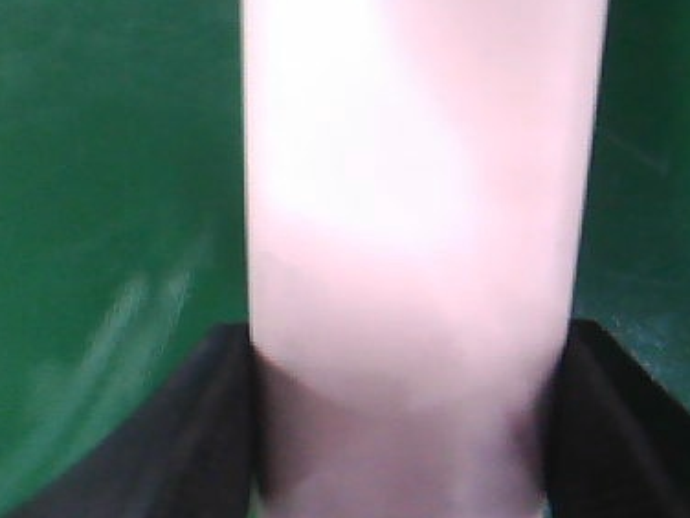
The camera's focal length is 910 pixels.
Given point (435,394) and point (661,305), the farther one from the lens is point (661,305).
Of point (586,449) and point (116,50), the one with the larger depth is point (116,50).
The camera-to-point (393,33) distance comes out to 9.1 cm.
